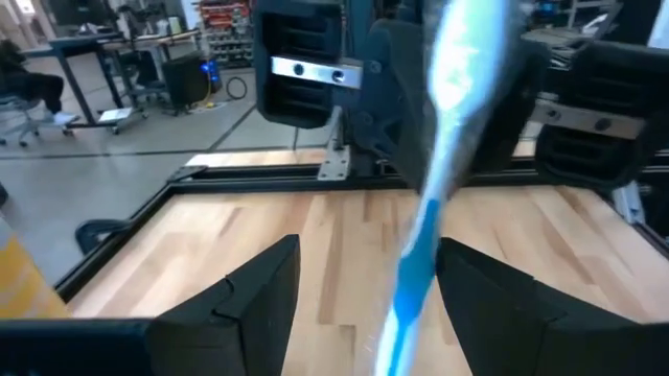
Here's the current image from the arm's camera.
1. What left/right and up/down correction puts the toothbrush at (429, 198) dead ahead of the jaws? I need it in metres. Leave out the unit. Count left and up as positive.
-0.02, +0.02
